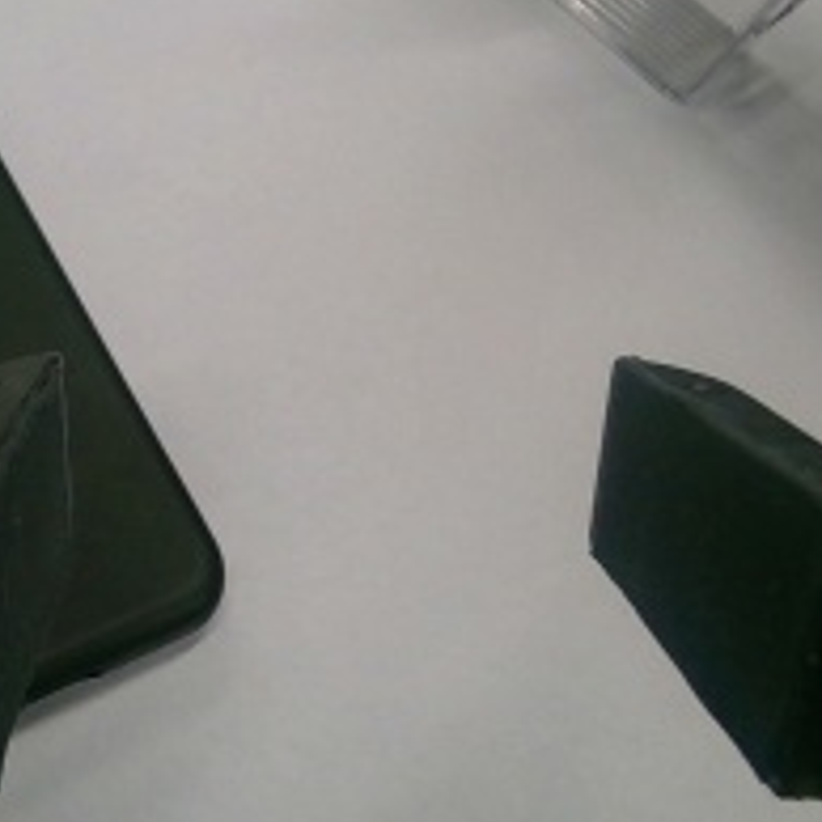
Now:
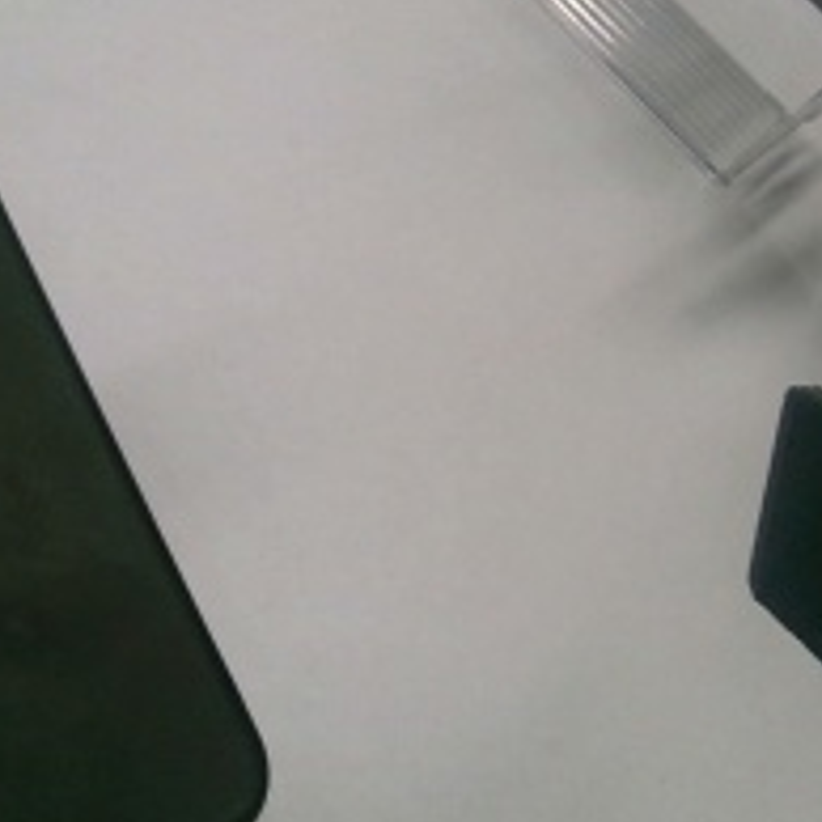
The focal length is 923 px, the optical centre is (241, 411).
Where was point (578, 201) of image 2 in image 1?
[532, 110]
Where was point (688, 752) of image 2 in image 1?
hidden
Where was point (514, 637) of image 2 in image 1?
[473, 479]
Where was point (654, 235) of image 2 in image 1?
[610, 141]
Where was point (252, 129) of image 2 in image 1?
[207, 44]
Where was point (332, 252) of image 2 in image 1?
[287, 148]
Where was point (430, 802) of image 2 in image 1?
[391, 617]
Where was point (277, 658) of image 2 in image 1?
[238, 487]
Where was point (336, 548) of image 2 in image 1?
[295, 397]
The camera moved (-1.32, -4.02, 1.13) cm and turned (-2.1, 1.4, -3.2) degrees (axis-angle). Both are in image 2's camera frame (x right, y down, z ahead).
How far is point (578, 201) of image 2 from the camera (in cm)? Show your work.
In image 1: (532, 110)
Lens distortion: small
With the camera's turn undone = (532, 110) rotated by (2.1, -1.4, 3.2) degrees = (528, 91)
Disparity in y = 91 - 201 = -110 px
Pixels from centre = 91 - 411 = -320 px
Depth = (focal length * move down - pixels from centre * move ahead) / disparity = (923 * (-4.02) - (-320) * 1.13) / (-110) = (-3710.46 - (-361.6)) / (-110) = -3348.86 / (-110) = 30.4 cm
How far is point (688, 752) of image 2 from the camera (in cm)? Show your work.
In image 1: hidden, so can't triangulate
Estimated depth ~ 21.4 cm
